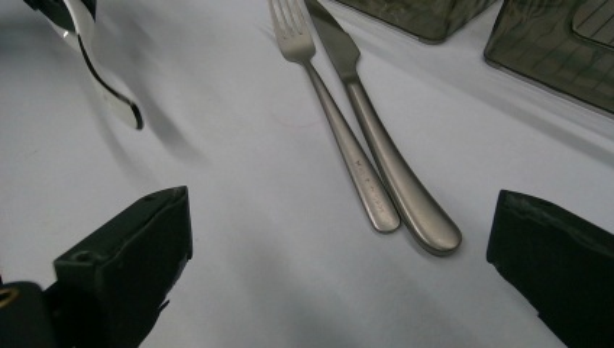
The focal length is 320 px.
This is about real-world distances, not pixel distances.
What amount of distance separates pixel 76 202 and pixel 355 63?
0.178 m

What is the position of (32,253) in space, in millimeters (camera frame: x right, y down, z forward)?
(-130, 38, 149)

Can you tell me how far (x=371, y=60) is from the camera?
20.4 centimetres

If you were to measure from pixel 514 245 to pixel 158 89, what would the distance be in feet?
0.705

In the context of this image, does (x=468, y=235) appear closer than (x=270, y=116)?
Yes

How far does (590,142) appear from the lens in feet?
0.497

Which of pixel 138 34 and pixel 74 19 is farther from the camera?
pixel 138 34

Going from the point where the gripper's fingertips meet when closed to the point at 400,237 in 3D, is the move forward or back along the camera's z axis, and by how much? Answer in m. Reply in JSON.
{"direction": "forward", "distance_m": 0.021}

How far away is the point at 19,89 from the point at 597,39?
354 mm

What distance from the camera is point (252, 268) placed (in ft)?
0.436

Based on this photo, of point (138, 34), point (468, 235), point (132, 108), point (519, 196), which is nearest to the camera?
point (519, 196)

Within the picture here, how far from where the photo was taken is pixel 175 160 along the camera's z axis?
0.567 feet

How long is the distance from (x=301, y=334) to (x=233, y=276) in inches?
1.45

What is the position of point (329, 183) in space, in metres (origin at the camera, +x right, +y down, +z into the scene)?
(0.011, 0.005, 0.153)

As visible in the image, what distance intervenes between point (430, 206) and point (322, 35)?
14.6 centimetres

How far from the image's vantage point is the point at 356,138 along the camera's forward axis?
6.61 inches

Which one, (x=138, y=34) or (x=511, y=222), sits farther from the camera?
(x=138, y=34)

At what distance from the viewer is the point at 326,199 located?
148 millimetres

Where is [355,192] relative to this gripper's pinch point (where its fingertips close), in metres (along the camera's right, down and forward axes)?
(0.014, 0.002, 0.037)

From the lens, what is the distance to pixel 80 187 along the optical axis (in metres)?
0.169

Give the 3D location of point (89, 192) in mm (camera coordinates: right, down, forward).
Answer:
(-116, 10, 166)

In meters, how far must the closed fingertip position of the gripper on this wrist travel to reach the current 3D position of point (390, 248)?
0.041

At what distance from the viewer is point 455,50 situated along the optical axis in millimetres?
202

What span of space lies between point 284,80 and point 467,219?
0.133m

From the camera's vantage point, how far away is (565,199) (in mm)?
136

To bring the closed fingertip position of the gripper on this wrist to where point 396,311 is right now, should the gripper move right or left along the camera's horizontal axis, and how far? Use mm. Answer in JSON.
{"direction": "right", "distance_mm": 25}

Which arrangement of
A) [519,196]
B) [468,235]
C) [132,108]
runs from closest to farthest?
[519,196] < [468,235] < [132,108]
